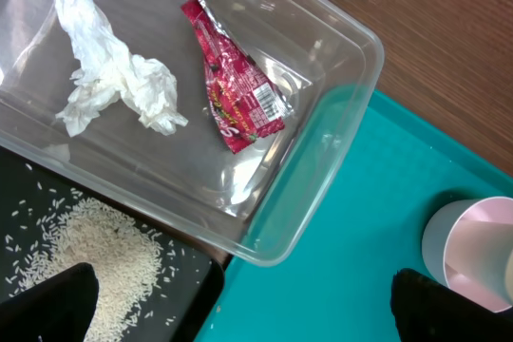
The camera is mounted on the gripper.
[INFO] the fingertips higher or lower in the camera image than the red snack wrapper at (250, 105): lower
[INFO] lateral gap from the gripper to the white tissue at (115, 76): 0.100 m left
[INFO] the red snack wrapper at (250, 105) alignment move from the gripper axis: 0.005 m right / 0.002 m up
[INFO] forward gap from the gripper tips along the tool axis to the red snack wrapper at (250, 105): 0.210 m
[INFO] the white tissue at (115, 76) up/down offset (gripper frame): 0.034 m up
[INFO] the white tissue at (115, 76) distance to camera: 0.238 m
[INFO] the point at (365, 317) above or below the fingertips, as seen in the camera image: below
